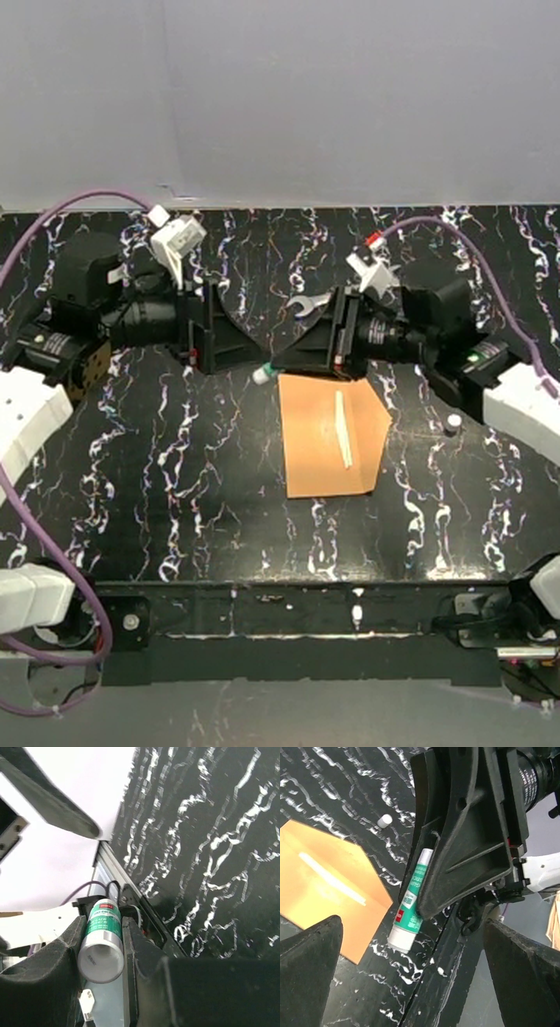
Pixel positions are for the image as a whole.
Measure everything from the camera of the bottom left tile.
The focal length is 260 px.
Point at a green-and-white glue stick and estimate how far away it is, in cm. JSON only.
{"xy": [101, 941], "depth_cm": 10.2}
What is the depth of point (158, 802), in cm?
52.9
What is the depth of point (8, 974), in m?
0.032
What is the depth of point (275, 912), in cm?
31.0
